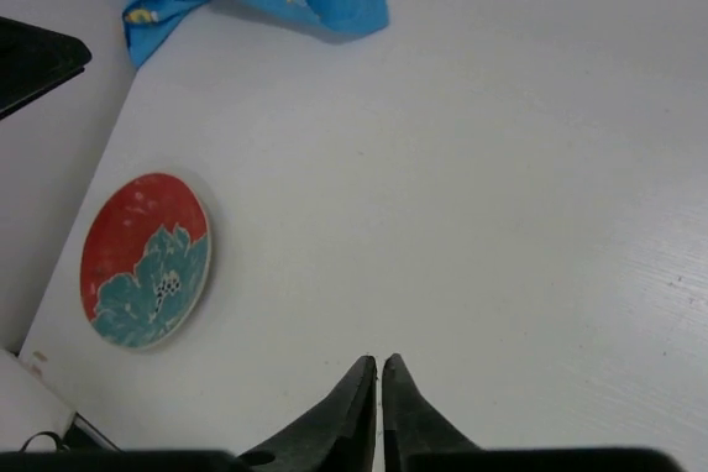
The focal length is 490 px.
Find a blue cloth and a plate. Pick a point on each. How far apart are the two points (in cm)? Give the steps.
Blue cloth: at (150, 19), depth ≈ 63.8 cm
Plate: at (146, 252), depth ≈ 59.1 cm
Offset across the image ≈ 31.4 cm
Depth offset = 63.8 − 59.1 = 4.7 cm
Total distance = √(offset across the image² + depth offset²) = √(31.4² + 4.7²) = 31.7 cm
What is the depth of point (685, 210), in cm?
37.6
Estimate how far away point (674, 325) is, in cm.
36.8
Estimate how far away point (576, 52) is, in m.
0.429
